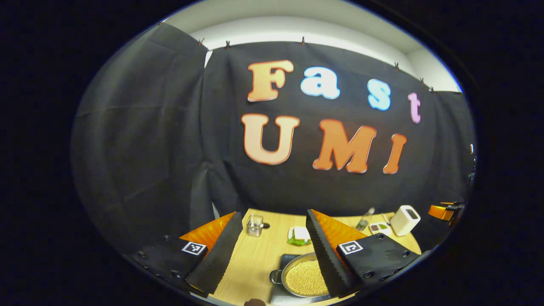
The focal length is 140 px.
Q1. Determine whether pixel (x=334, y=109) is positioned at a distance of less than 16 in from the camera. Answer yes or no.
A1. no

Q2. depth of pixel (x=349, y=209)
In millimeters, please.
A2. around 740 mm

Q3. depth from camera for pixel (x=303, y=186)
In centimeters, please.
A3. around 75.6 cm

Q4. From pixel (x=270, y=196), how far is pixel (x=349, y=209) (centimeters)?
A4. around 54.5 cm

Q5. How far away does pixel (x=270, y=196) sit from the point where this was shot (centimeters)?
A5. around 81.1 cm

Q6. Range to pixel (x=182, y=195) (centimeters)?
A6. around 62.4 cm

